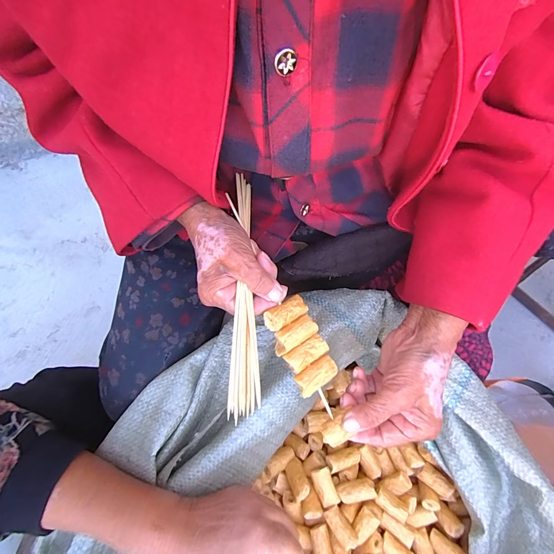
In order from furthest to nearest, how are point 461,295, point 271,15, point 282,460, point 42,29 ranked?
point 282,460 → point 461,295 → point 42,29 → point 271,15

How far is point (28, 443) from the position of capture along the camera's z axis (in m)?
0.272

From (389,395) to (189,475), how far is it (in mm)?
209

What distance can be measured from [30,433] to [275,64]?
354 mm

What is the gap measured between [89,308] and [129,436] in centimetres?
61.4

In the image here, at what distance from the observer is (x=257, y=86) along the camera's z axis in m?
0.206

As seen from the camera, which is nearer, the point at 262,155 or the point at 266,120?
the point at 266,120

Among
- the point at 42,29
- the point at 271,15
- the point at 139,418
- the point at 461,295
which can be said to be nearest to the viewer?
the point at 271,15

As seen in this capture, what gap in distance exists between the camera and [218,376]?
344mm

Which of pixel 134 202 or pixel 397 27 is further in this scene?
pixel 134 202

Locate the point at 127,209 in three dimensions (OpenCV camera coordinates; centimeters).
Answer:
(-13.5, -6.1, 28.8)

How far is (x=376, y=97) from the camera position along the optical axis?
0.712 feet

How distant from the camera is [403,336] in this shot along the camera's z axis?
0.288 meters

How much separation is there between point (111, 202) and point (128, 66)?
0.127 m

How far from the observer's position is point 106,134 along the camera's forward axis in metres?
0.268

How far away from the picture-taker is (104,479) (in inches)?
10.90

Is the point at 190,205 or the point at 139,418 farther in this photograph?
the point at 139,418

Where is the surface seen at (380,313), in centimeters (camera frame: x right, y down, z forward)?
(11.3, 4.0, 34.9)

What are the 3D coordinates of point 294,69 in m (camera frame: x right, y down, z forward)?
(0.011, -0.132, 0.203)

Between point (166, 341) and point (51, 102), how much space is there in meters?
0.245

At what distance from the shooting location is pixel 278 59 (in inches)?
7.70

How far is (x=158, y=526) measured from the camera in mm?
256

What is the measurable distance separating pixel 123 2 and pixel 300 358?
0.274 m
